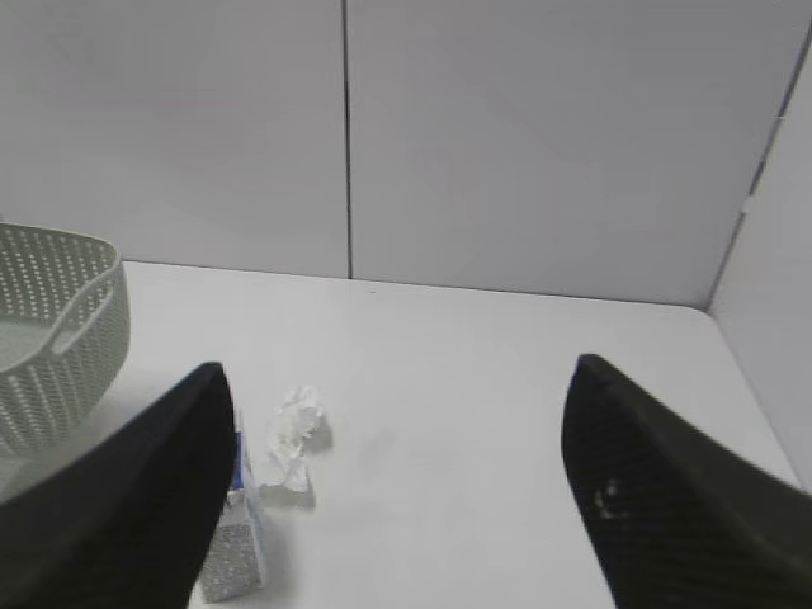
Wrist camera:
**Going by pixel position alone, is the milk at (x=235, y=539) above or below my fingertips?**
In the photo, the milk at (x=235, y=539) is below the fingertips.

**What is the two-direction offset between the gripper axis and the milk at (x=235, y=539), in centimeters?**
The alignment correction needed for the milk at (x=235, y=539) in the gripper's own frame is 9.2 centimeters left and 20.7 centimeters down.

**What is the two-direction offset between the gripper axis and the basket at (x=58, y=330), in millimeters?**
It's 191 millimeters left and 99 millimeters down in the gripper's frame.

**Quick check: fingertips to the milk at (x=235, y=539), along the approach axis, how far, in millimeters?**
165 millimeters from the fingertips.

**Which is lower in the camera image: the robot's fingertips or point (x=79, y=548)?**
In the camera image, point (x=79, y=548) appears lower than the robot's fingertips.

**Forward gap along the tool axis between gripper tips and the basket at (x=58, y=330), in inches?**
Something like 8.6 inches.

